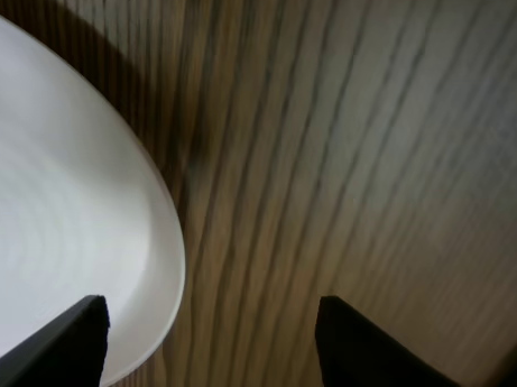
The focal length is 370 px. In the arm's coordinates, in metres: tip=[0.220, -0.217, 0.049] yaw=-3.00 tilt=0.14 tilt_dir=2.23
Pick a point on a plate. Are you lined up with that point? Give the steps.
Plate: at (14, 217)
Going straight down, the gripper lands at: (197, 198)
Gap right in the picture ≈ -0.072 m
Gap up in the picture ≈ -0.007 m
Picture right, in the arm's axes = (cos(yaw), sin(yaw)) = (cos(-3.00), sin(-3.00)) = (-0.990, -0.141)
Picture up, in the arm's axes = (-sin(yaw), cos(yaw)) = (0.141, -0.990)
Move = gap right × picture right + gap up × picture up = -0.072 × (-0.990, -0.141) + (-0.007) × (0.141, -0.990) = (0.070, 0.017) m
Goal = tip + move = (0.220, -0.217) + (0.070, 0.017) = (0.290, -0.200) m
Length of the move = √(0.070² + 0.017²) = 0.072 m
Lined up (within 0.02 m)? 0.072 ≥ 0.02, so no
